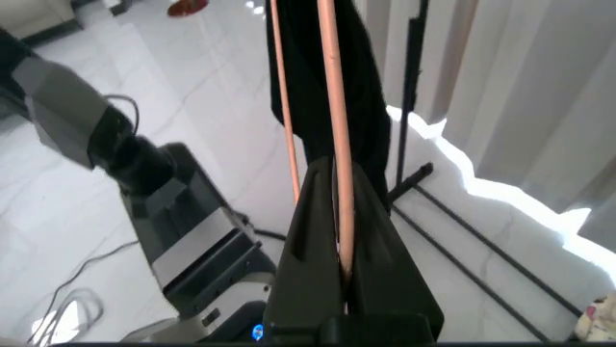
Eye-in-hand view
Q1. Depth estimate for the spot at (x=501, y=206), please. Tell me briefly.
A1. 4.0 feet or so.

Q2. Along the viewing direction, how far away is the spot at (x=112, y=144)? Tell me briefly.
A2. Somewhere near 1.4 feet.

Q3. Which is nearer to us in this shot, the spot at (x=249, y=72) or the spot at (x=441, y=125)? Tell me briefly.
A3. The spot at (x=441, y=125), it seems.

